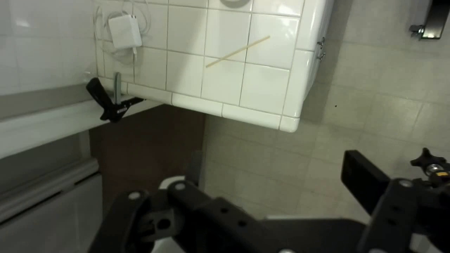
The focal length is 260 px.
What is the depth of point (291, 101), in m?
0.616
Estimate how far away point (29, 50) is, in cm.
60.8
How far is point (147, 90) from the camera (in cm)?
76.3
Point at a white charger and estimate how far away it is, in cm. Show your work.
Pixel: (124, 25)
Endpoints: (121, 16), (128, 47)
Size in the image = sqrt((128 - 121)^2 + (47 - 16)^2) = 32 px
Real size ≈ 8.2 cm
Depth = focal length * real size / size in the image = 260 * 8.2 / 32 = 66.6 cm
